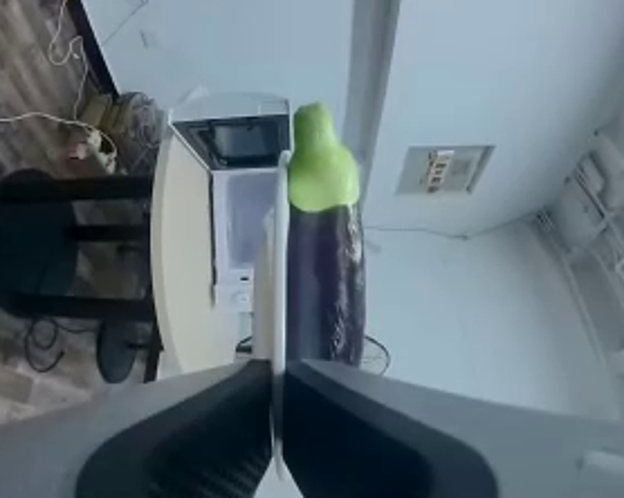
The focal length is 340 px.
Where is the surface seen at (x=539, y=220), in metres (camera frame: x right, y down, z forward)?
(1.917, -0.186, 2.613)

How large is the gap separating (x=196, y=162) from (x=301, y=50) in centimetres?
97.0

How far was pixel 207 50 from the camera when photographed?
1.40m

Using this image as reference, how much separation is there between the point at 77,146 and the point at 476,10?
5.890ft

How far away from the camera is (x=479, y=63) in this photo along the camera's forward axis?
1410 mm

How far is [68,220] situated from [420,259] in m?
2.30

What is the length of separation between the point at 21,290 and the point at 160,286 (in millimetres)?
849

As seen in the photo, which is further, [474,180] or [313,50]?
[474,180]

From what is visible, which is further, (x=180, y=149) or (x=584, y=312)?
(x=584, y=312)

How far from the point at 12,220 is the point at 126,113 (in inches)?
31.10

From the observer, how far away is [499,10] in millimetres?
1173

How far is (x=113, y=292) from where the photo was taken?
1677 millimetres

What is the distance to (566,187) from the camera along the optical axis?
2.28m

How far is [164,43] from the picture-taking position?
1.33 m

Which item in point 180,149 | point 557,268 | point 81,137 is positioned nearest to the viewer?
point 180,149

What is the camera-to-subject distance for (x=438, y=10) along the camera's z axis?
1.18 m

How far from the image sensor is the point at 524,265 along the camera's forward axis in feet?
8.27

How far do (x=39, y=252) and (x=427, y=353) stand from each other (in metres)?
2.24

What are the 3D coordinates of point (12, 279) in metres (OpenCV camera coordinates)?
(-1.041, 0.143, 0.943)

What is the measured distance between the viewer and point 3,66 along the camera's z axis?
813 millimetres

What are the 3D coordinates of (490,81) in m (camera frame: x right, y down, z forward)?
(0.921, -0.812, 1.498)

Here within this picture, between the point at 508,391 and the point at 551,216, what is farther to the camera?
the point at 551,216

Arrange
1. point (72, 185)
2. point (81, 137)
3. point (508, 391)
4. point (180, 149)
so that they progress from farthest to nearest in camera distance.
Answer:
point (508, 391), point (81, 137), point (72, 185), point (180, 149)
